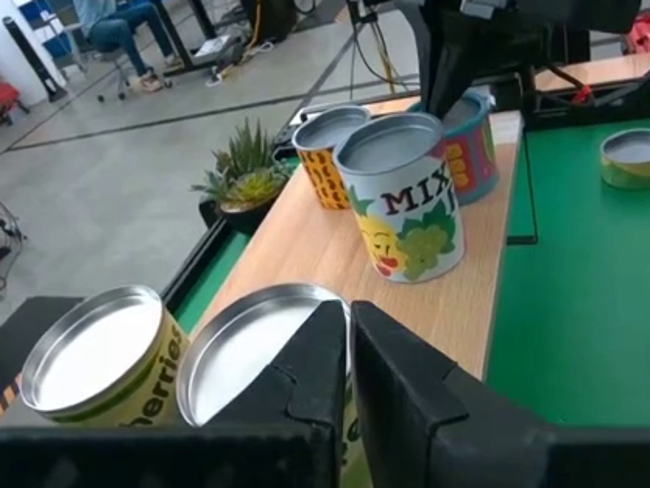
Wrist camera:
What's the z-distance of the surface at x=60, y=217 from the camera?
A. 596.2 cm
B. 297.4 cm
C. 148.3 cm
B
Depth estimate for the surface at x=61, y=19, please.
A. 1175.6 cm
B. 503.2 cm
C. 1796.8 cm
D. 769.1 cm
B
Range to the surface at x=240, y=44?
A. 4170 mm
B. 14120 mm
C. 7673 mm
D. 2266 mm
A
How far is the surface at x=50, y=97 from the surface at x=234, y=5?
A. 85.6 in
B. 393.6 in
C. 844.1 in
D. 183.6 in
A
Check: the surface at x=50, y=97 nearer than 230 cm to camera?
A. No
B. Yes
A
